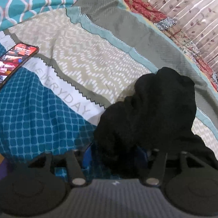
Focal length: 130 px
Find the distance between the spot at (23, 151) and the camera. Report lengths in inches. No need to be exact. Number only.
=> 5
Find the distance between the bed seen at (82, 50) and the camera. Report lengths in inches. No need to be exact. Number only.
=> 13
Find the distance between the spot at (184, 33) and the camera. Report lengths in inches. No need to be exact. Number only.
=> 30
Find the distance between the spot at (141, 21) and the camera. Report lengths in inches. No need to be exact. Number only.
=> 22
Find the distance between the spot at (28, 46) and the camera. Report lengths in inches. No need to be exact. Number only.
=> 9
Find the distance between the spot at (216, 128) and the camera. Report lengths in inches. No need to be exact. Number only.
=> 20
